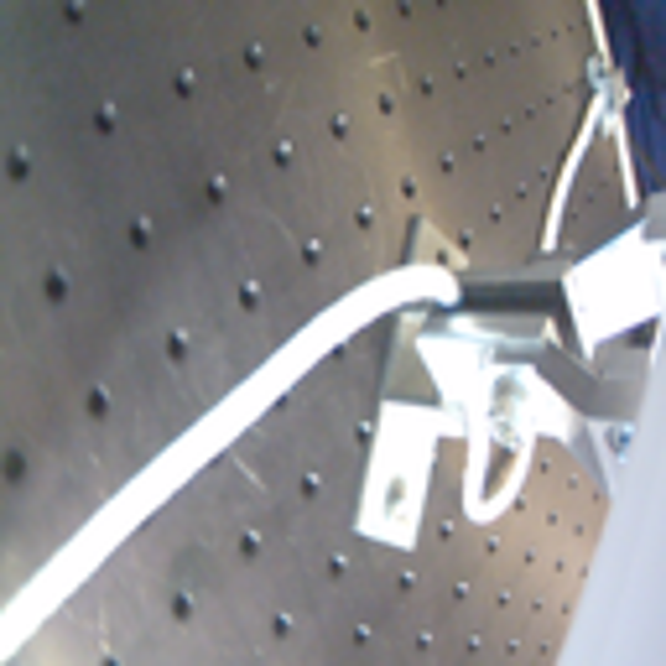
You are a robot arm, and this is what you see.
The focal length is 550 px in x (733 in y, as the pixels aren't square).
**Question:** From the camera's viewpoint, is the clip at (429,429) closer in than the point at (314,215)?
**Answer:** no

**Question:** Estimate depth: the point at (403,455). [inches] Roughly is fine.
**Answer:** 8

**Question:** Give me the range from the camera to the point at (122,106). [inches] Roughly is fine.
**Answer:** 5

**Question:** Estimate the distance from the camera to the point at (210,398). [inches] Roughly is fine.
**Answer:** 6

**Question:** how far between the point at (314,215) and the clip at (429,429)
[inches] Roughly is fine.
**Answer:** 3

